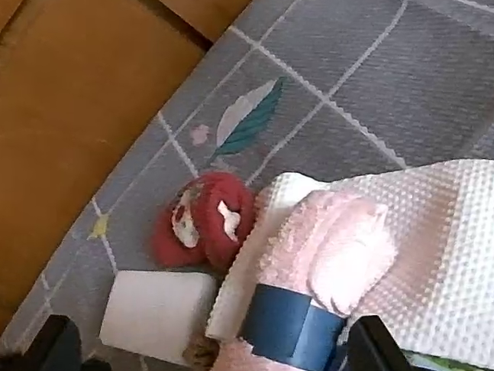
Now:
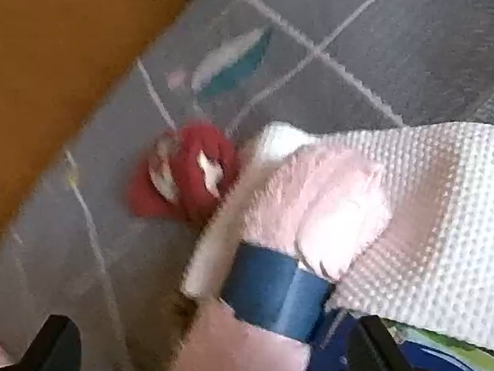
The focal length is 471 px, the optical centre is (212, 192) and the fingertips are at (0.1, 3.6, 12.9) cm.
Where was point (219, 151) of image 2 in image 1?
[239, 199]
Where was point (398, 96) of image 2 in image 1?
[402, 136]
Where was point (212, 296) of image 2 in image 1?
[233, 336]
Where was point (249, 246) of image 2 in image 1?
[265, 287]
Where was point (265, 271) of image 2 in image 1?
[280, 310]
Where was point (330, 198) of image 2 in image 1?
[338, 239]
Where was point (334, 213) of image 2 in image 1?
[341, 253]
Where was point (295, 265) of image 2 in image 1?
[308, 302]
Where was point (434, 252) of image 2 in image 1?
[435, 282]
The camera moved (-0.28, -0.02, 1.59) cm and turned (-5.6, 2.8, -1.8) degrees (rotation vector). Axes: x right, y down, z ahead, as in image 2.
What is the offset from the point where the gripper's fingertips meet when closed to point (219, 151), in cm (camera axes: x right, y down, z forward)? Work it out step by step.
In image 1: (239, 199)
Lens distortion: small
Corrected for the turn = (239, 199) rotated by (5.6, -2.8, 1.8) degrees = (216, 153)
Disparity in x = 216 - 219 = -3 px, too small to triangulate
Depth by eye ≈ 25.3 cm
Right of the camera = (x - centre x) * depth / focal length = (219 - 212) * 25.3 / 471 = 0.4 cm
Down from the camera = (y - centre y) * depth / focal length = (151 - 192) * 25.3 / 471 = -2.2 cm
From the fingertips = (right, down, depth) - fingertips = (0.4, -2.2, 25.3) - (0.1, 3.6, 12.9) = (0.3, -5.8, 12.4) cm
Between the fingers? no
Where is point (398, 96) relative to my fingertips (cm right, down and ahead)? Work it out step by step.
In image 1: (402, 136)
Lens distortion: too large to triangulate
Depth by eye ≈ 21.8 cm
Right of the camera ≈ 9.3 cm
Down from the camera ≈ -4.8 cm
From the fingertips = (right, down, depth) - fingertips = (9.3, -4.8, 21.8) - (0.1, 3.6, 12.9) = (9.2, -8.4, 8.9) cm
Between the fingers? no
